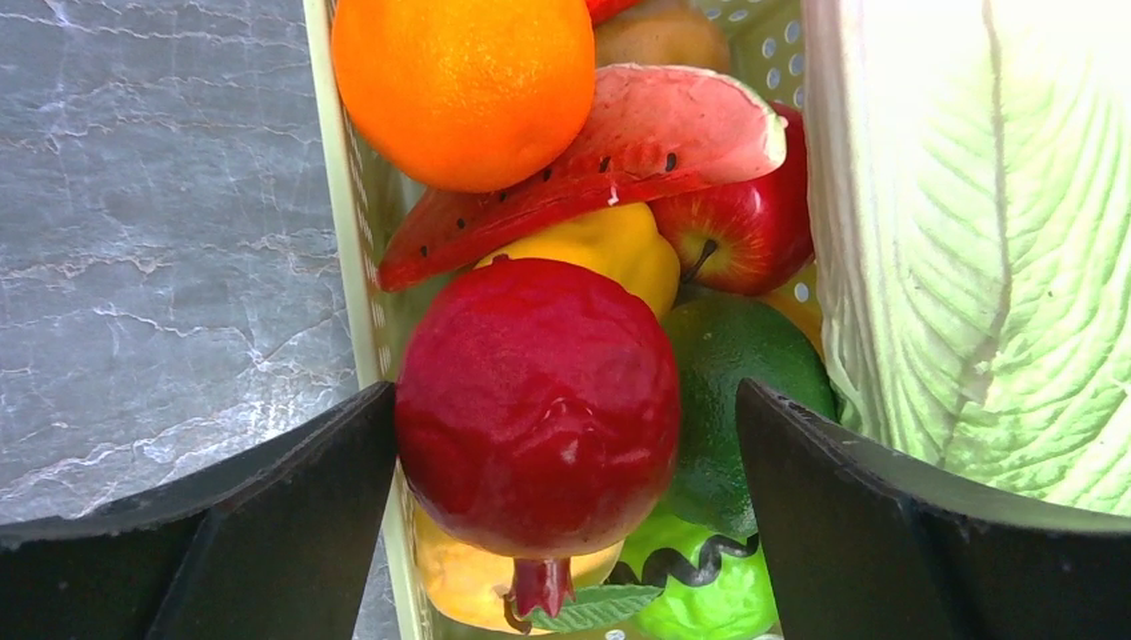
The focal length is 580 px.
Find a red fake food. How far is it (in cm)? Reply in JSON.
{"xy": [539, 394], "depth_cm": 11.6}
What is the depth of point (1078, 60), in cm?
13.1
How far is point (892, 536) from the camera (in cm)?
7.7
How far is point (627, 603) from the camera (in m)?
0.180
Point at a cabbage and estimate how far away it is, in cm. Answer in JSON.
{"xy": [967, 92], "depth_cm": 13.5}
